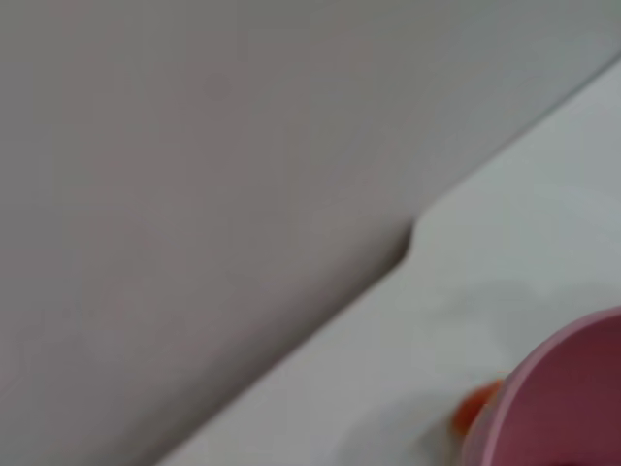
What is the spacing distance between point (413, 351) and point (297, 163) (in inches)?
5.97

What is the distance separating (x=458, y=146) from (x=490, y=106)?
4.0cm

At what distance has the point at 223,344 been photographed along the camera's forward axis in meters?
0.361

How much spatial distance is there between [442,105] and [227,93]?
18.9 cm

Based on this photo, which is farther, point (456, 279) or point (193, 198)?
point (456, 279)

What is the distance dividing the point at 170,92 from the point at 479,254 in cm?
28.4

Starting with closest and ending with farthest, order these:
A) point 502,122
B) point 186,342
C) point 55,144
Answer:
point 55,144
point 186,342
point 502,122

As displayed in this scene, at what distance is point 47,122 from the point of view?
21.2 centimetres

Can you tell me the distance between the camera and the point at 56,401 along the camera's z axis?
28.7cm

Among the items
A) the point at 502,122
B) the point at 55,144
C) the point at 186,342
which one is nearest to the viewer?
the point at 55,144

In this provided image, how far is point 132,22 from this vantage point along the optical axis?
21.5cm

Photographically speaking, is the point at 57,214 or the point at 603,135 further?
the point at 603,135

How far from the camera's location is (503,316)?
1.318 ft

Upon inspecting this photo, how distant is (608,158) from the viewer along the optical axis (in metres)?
0.516

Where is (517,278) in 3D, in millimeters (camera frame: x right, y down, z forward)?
(153, 31, 426)

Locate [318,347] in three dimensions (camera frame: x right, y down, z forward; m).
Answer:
(0.010, 0.074, 0.393)

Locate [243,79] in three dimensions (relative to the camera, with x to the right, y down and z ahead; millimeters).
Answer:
(-27, -70, 264)

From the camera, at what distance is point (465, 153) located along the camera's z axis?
18.29 inches

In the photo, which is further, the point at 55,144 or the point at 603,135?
the point at 603,135

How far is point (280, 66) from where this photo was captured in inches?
10.88

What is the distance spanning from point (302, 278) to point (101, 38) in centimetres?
21.3

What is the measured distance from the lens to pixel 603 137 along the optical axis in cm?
53.7

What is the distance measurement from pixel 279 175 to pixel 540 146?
0.316 meters
